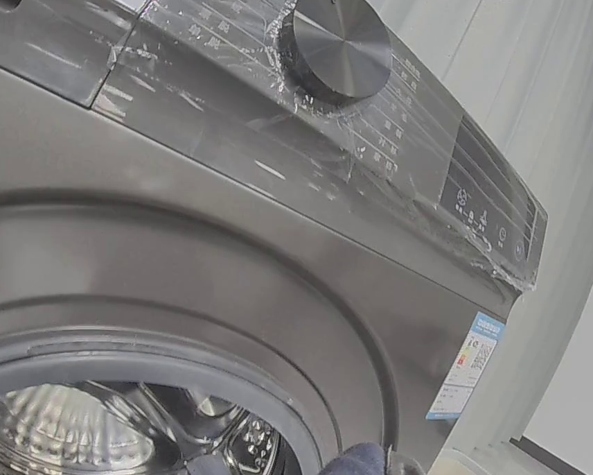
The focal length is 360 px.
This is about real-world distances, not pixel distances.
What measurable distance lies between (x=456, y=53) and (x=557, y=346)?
1798 millimetres

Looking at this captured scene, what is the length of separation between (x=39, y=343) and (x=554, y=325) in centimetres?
214.9

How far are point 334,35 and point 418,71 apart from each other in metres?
0.077

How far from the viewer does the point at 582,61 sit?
4.023 feet

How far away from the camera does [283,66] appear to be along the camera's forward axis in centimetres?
15.9

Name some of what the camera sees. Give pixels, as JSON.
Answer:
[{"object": "drum", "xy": [81, 471]}]

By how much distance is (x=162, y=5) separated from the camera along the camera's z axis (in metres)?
0.130

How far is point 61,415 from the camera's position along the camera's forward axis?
42.9 centimetres

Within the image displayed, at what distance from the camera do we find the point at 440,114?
0.719 ft

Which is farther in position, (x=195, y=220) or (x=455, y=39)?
(x=455, y=39)

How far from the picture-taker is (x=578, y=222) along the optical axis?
1482mm

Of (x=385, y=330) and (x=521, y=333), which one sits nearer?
(x=385, y=330)

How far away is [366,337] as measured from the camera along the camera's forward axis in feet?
0.764

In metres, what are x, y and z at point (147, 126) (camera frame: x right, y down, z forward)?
(-0.062, -0.046, 0.146)

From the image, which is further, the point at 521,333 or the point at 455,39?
the point at 521,333

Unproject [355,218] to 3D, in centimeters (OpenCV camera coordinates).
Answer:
(3.3, -1.1, 20.2)

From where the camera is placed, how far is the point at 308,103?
16.7cm

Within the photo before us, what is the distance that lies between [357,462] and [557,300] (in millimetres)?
2016
